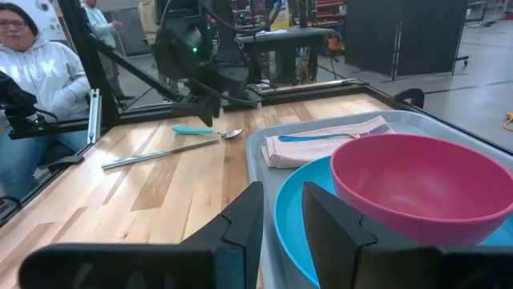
How close are the fingertips to the blue plate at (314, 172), distance-wise (inches)? Just the number. 10.3
Fingertip proximity: the pink bowl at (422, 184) or the grey-blue tray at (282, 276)? grey-blue tray
